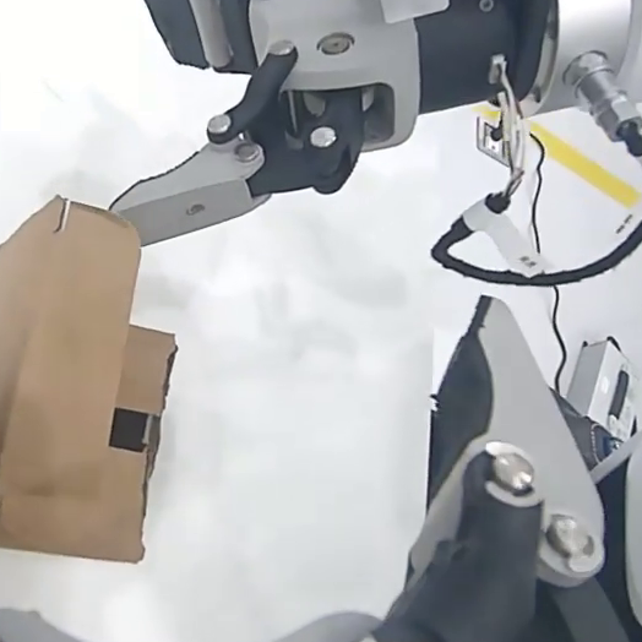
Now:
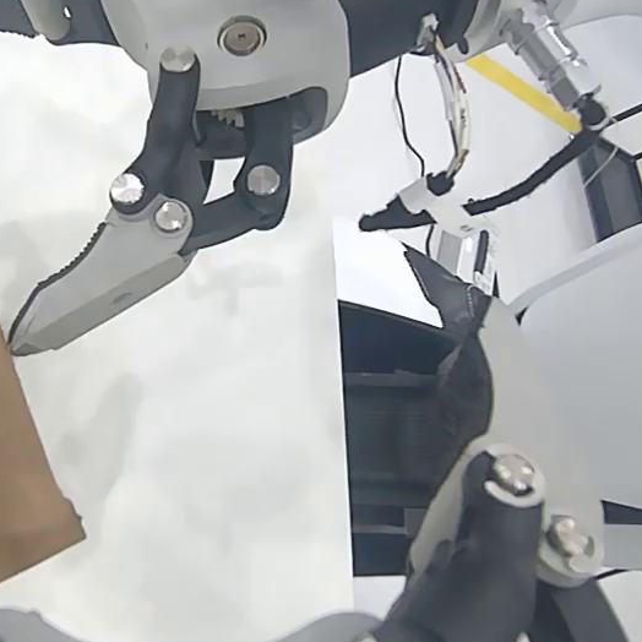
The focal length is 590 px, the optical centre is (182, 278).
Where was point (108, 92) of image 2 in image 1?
hidden
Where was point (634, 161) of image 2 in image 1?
out of view
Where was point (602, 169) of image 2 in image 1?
out of view
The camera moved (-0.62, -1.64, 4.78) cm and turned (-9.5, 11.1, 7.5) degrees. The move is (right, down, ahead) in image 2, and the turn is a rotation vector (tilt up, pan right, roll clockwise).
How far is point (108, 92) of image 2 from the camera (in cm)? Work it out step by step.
Match in image 1: hidden, so can't triangulate
Estimated depth ≈ 31.5 cm
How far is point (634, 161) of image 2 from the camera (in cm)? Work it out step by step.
Match in image 1: out of view, so can't triangulate
Estimated depth ≈ 218.3 cm
